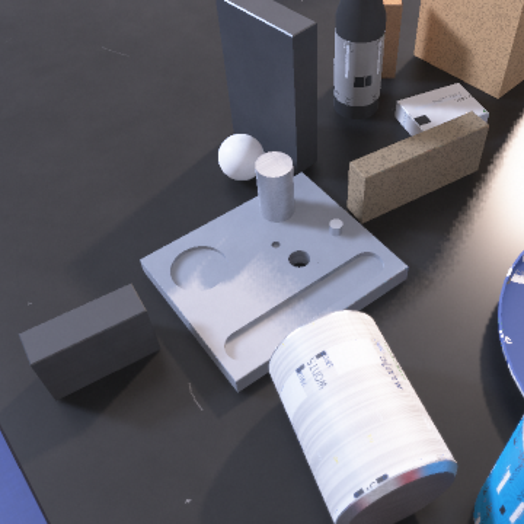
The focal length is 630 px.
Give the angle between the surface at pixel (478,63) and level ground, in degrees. 90
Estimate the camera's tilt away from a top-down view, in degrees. 39
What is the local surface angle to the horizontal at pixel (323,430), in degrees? 46
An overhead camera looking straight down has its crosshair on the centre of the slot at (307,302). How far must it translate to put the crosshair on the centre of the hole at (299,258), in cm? 4
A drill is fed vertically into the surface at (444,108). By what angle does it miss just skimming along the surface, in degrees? 90
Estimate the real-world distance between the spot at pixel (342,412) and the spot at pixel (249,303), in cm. 14
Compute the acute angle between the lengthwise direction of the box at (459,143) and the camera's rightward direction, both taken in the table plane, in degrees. 28
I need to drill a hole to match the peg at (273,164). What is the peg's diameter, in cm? 3
